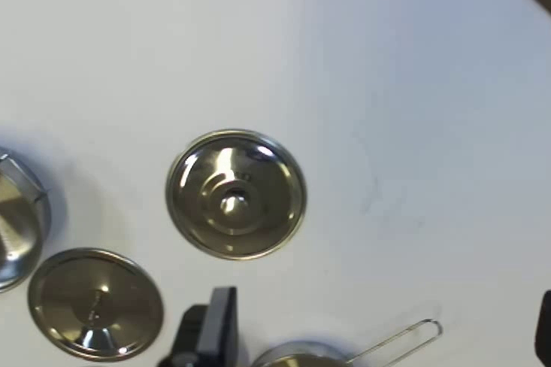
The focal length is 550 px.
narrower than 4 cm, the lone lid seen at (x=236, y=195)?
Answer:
No
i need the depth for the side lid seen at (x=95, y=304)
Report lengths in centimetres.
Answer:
40.1 cm
